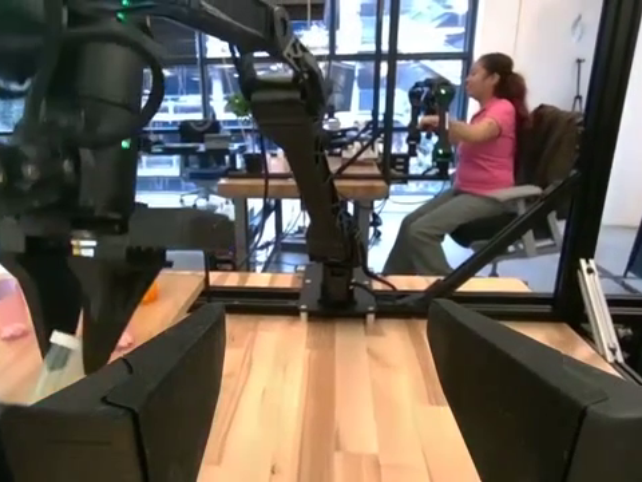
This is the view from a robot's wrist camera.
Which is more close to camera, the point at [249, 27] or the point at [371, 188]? The point at [249, 27]
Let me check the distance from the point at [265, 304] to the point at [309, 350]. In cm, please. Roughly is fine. 14 centimeters
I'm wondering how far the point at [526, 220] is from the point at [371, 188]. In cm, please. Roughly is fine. 126 centimeters
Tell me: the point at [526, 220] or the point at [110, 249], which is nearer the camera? The point at [110, 249]
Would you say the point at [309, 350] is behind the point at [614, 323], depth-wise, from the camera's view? No
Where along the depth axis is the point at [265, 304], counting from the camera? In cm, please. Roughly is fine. 72 centimeters
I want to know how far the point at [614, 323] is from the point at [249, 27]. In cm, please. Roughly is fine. 70 centimeters
